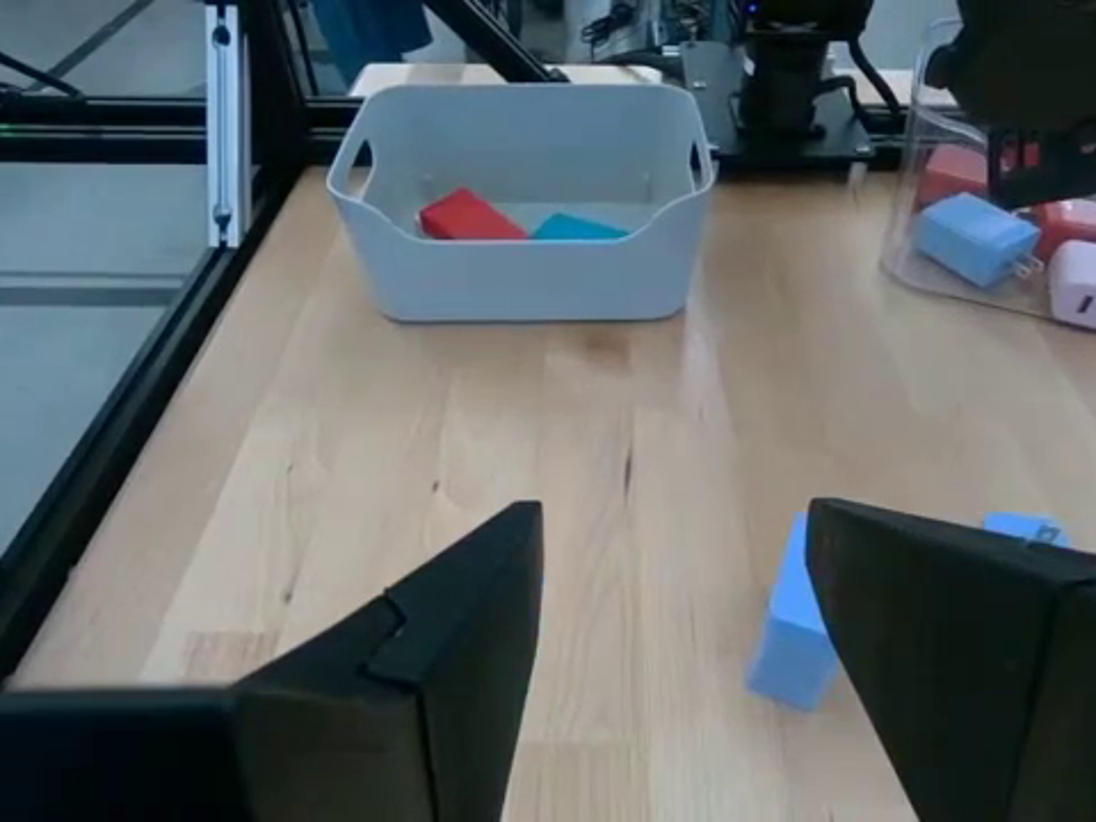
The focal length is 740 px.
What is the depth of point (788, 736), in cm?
26.3
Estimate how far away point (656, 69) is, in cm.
66.3
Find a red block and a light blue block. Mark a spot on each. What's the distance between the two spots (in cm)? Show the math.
Red block: pixel (1088, 220), depth: about 44.3 cm
Light blue block: pixel (971, 236), depth: about 43.6 cm
Gap across the image: about 7.5 cm
Depth gap = 44.3 - 43.6 = 0.7 cm
Distance = sqrt(gap across the image^2 + depth gap^2) = sqrt(7.5^2 + 0.7^2) = 7.5 cm
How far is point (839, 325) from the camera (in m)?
0.42
